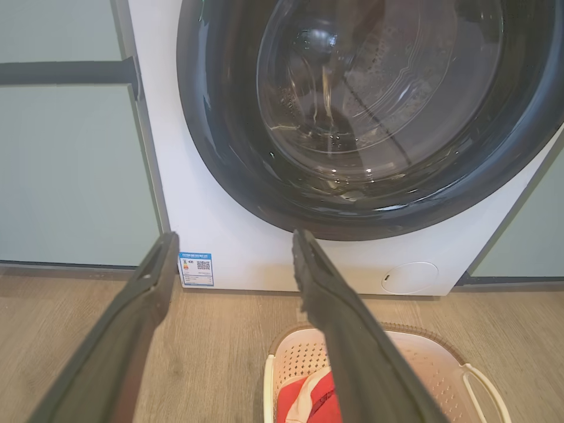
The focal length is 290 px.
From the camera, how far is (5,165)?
1.358 ft

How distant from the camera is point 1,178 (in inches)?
16.88

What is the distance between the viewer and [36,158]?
41.2cm

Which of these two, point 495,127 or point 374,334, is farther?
point 495,127

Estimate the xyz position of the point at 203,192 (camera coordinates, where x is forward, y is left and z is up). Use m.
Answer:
(0.470, 0.132, 0.031)

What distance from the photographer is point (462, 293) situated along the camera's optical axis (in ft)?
2.48

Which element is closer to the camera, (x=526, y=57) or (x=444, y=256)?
(x=526, y=57)

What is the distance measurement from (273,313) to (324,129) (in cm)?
41.5

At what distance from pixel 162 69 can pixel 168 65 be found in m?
0.01

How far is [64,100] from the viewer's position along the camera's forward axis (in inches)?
14.15

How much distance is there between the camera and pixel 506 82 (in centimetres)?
37.3

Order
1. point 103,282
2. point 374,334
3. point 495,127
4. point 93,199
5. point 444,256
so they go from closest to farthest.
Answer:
point 374,334
point 495,127
point 93,199
point 444,256
point 103,282

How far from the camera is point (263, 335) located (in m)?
0.60

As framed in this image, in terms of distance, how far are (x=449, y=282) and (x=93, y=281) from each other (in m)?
0.83

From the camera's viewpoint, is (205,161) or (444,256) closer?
(205,161)

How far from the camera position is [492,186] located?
17.58 inches

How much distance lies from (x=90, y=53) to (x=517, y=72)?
1.731 ft

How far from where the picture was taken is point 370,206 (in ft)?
1.57

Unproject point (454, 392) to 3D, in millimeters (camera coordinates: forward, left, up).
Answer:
(455, -255, -268)

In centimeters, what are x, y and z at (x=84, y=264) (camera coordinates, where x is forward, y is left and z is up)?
(60.2, 44.9, -12.3)

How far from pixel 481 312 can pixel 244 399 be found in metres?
0.57

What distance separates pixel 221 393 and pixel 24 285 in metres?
0.57

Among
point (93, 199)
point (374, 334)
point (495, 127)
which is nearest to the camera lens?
point (374, 334)
